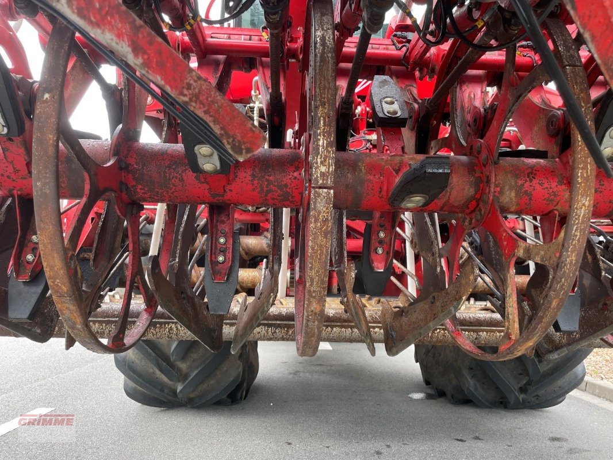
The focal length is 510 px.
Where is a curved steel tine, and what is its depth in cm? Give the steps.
Pixel: (262, 287)
Opposite edges: (234, 352), (282, 209)
Size in pixels = √((282 − 234)² + (352 − 209)²) = 151 px
Physical size ≈ 34.2 cm
Distance = focal length × physical size / size in pixels = 510 × 34.2 / 151 = 115.5 cm
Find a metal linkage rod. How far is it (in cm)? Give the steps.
Pixel: (351, 90)
Opposite edges: (337, 149), (364, 27)
Size in pixels = √((364 − 337)² + (149 − 27)²) = 125 px
Physical size ≈ 28.1 cm
Distance = focal length × physical size / size in pixels = 510 × 28.1 / 125 = 114.6 cm
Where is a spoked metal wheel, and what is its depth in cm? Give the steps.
Pixel: (494, 223)
Opposite edges: (480, 358), (554, 22)
Size in pixels = √((554 − 480)² + (358 − 22)²) = 344 px
Physical size ≈ 66.7 cm
Distance = focal length × physical size / size in pixels = 510 × 66.7 / 344 = 98.9 cm
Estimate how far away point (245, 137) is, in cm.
73.0
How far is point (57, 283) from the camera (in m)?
0.83
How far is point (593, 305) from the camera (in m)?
1.13
